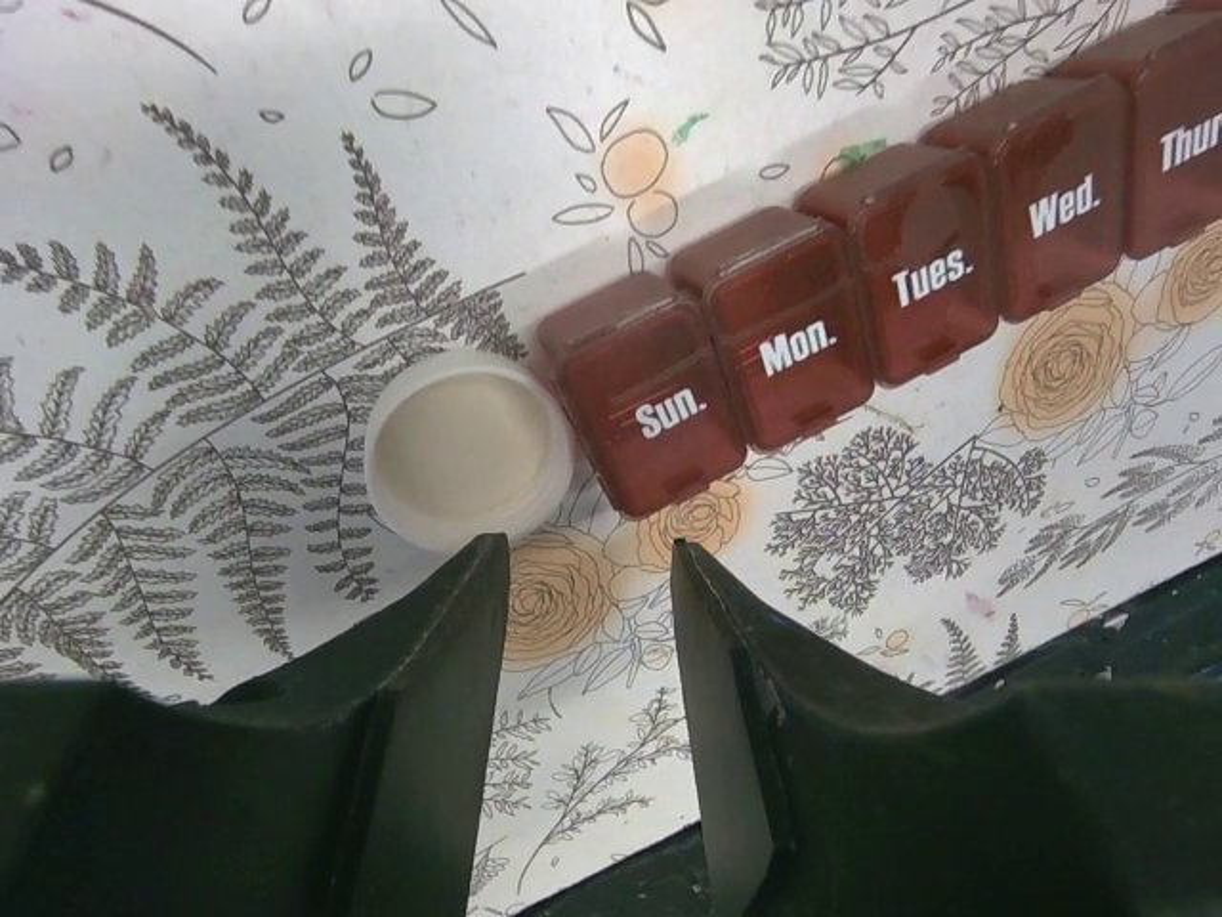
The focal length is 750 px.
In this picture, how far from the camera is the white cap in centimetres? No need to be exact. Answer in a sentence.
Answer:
In camera coordinates, the white cap has a depth of 15 centimetres.
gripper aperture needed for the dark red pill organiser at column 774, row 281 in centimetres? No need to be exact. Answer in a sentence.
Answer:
The estimated width of the dark red pill organiser at column 774, row 281 is 3 centimetres.
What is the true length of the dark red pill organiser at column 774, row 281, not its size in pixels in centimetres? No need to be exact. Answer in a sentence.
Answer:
The overall length of the dark red pill organiser at column 774, row 281 works out to 4 centimetres.
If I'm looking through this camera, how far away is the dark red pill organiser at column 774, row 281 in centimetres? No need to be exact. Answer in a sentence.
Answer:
From the viewpoint of this photo, the dark red pill organiser at column 774, row 281 is 13 centimetres away.
